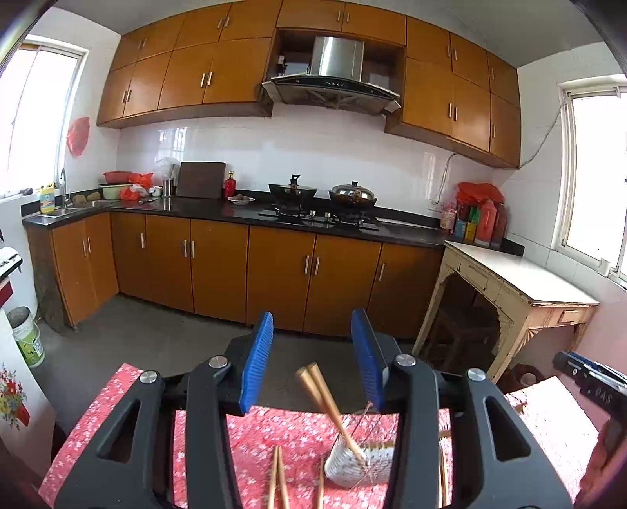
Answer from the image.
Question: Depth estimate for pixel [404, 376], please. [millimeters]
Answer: 69 mm

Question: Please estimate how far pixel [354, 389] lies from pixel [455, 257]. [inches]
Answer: 35 in

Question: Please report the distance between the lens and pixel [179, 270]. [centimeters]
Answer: 140 cm

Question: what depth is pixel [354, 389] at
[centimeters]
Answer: 114 cm

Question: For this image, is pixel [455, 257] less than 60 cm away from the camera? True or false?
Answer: false

